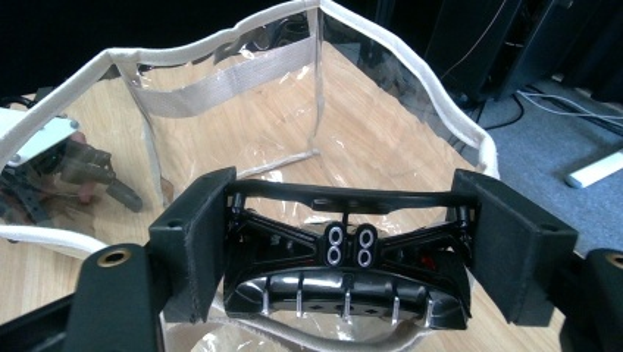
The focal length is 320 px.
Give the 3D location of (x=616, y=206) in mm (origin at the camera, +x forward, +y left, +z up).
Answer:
(1208, -1162, -116)

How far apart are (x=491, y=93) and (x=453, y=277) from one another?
1729 mm

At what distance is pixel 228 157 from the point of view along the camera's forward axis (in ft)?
1.40

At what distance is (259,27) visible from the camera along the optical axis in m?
0.26

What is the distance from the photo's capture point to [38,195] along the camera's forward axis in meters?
0.31

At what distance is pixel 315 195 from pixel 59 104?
0.17 m

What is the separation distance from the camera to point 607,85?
5.260 ft

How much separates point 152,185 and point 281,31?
0.24 metres

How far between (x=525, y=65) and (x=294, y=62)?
1.60 m

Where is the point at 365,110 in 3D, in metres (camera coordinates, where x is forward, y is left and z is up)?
(0.517, -0.087, 0.105)

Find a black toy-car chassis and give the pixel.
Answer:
(346, 282)

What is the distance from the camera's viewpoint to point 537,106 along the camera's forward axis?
165.8cm

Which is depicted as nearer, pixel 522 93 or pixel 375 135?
pixel 375 135

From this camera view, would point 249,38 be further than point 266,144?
No

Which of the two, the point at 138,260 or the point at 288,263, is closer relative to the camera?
the point at 138,260

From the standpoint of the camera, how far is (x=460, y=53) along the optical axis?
136.9 cm

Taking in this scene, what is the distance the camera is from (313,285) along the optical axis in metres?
0.08

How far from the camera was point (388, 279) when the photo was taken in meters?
0.08
